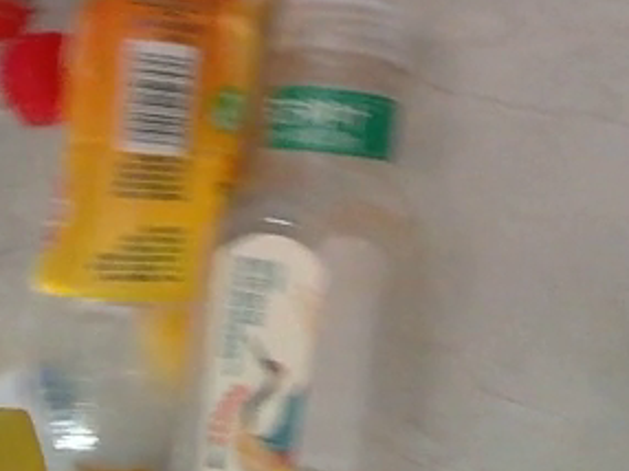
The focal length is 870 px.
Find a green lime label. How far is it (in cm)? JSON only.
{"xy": [309, 119], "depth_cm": 24.7}
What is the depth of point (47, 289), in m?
0.256
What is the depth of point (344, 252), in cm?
23.6
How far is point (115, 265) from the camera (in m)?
0.249
